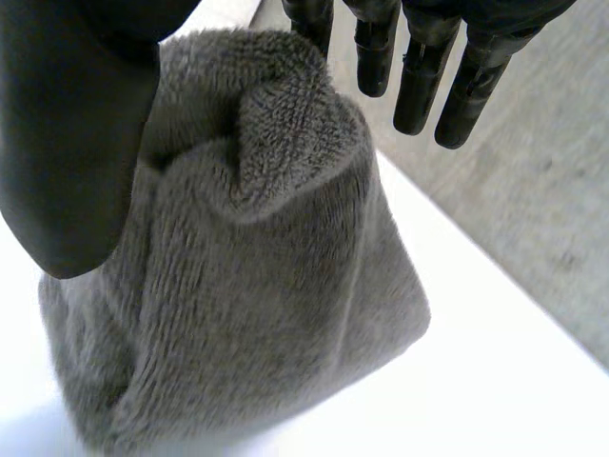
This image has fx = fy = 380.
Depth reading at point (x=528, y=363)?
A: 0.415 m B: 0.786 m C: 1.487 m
A: 0.415 m
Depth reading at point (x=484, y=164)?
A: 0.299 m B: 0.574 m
B: 0.574 m
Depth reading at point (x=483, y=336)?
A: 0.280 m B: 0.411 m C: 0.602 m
B: 0.411 m
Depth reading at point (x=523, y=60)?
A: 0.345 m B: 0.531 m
B: 0.531 m
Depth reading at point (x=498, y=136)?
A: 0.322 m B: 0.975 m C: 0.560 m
C: 0.560 m
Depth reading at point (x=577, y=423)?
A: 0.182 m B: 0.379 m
B: 0.379 m
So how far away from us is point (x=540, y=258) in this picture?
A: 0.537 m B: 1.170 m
A: 0.537 m
